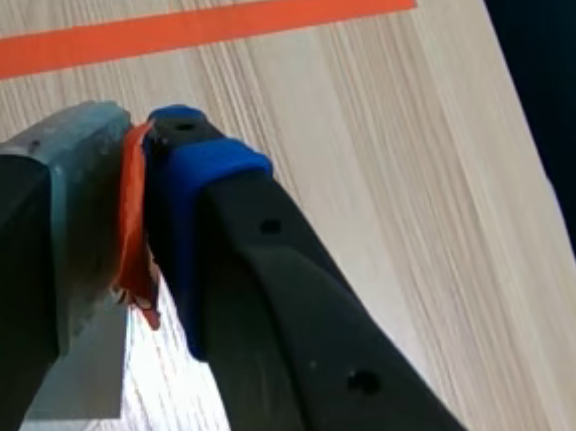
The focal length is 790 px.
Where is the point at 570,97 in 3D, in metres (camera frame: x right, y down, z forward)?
(0.198, -0.084, 0.565)

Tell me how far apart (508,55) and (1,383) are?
0.538m

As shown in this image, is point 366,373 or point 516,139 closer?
point 366,373

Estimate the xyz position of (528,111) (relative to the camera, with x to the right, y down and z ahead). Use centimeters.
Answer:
(17.2, -7.6, 57.9)

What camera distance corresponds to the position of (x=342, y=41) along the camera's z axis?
18.62 inches

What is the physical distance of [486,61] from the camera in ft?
1.768

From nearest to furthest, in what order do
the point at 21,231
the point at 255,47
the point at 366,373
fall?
the point at 366,373, the point at 21,231, the point at 255,47

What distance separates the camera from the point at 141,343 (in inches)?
14.92

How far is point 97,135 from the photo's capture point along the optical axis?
0.114 metres

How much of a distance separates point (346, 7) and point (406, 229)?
0.458 ft

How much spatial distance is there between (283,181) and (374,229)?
0.213ft

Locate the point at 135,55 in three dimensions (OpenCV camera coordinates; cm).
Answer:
(-7.9, -8.3, 39.6)

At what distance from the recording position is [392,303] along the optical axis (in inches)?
18.29

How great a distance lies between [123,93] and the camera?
15.34 inches

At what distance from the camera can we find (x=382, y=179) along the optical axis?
1.555 feet

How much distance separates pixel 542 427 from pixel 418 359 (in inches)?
4.16

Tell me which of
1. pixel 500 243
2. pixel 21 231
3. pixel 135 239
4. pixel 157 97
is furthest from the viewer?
pixel 500 243

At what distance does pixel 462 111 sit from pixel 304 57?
0.124 m

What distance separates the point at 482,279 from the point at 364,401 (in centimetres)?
45.3

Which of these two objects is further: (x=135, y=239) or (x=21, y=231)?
(x=135, y=239)

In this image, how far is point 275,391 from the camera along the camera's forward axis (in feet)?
0.246

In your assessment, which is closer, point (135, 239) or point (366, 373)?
point (366, 373)

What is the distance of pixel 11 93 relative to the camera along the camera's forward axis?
358mm
